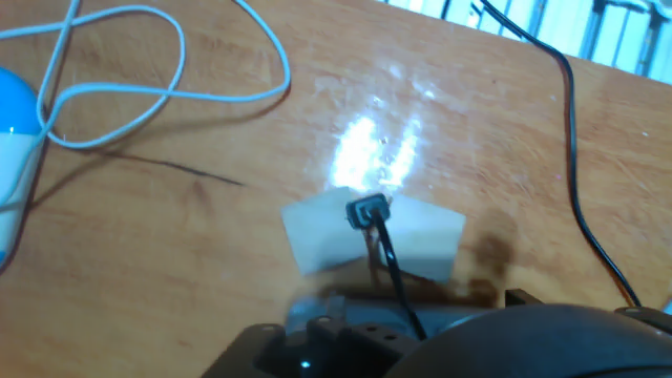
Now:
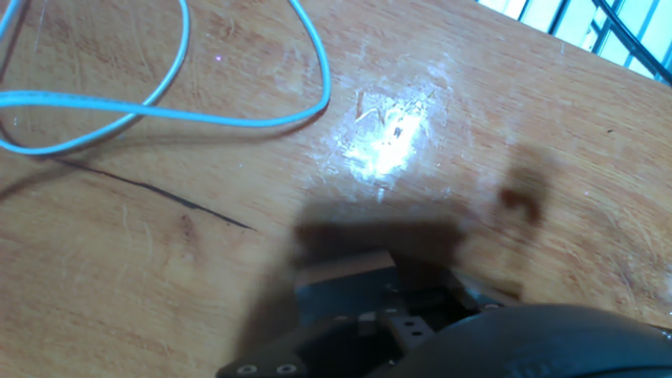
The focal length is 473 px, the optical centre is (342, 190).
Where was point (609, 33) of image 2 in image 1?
[484, 12]
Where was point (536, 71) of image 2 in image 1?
[436, 46]
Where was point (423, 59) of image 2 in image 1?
[355, 48]
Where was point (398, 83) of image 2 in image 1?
[339, 67]
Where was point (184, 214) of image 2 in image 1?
[195, 181]
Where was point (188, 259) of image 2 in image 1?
[202, 214]
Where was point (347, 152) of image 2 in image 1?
[309, 121]
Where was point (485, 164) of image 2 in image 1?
[408, 116]
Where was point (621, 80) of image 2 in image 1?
[497, 44]
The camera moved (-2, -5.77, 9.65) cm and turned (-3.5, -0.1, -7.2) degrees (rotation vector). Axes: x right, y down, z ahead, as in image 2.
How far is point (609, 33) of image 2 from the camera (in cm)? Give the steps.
Same point in image 1: (484, 12)
Lens distortion: small
With the camera's turn undone = (484, 12) rotated by (3.5, 0.1, 7.2) degrees = (512, -2)
Shift in x = 512 - 609 = -97 px
Pixels from centre = 512 - 342 = 170 px
Depth = (focal length × move right - pixels from centre × move ahead) / shift = (473 × (-2) - 170 × 9.65) / (-97) = (-946 - 1640.5) / (-97) = -2586.5 / (-97) = 26.7 cm
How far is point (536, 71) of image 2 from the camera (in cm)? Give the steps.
Same point in image 1: (436, 46)
Lens distortion: small
With the camera's turn undone = (436, 46) rotated by (3.5, 0.1, 7.2) degrees = (458, 27)
Shift in x = 458 - 536 = -78 px
Pixels from centre = 458 - 342 = 116 px
Depth = (focal length × move right - pixels from centre × move ahead) / shift = (473 × (-2) - 116 × 9.65) / (-78) = (-946 - 1119.4) / (-78) = -2065.4 / (-78) = 26.5 cm
